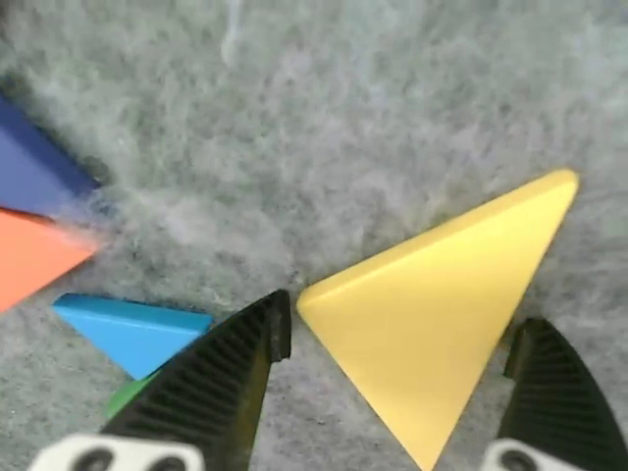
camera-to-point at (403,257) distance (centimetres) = 10.9
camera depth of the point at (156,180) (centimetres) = 11.5
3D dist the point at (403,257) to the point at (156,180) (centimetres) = 6.6
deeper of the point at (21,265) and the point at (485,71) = point at (21,265)
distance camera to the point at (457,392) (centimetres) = 13.1
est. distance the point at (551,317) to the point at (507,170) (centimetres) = 4.5
